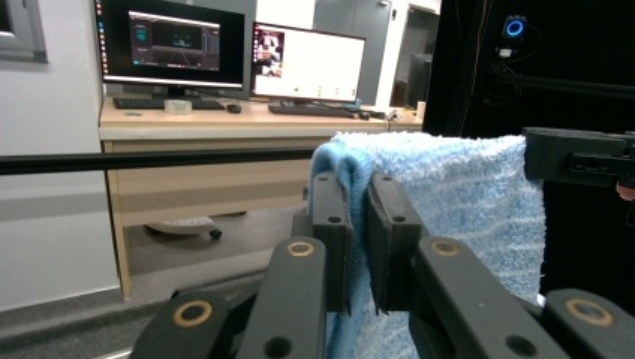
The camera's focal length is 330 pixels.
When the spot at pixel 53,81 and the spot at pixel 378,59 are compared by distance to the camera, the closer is the spot at pixel 53,81.
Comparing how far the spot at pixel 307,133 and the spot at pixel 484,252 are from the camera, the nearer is the spot at pixel 484,252.
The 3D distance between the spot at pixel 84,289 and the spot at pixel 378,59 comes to 4.96 meters.
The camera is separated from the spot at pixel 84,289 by 1.21 meters.
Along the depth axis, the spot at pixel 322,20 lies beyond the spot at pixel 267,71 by 2.82 meters.
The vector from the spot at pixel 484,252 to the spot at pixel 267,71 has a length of 1.62 meters.
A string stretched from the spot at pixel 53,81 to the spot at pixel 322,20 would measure 4.08 meters.
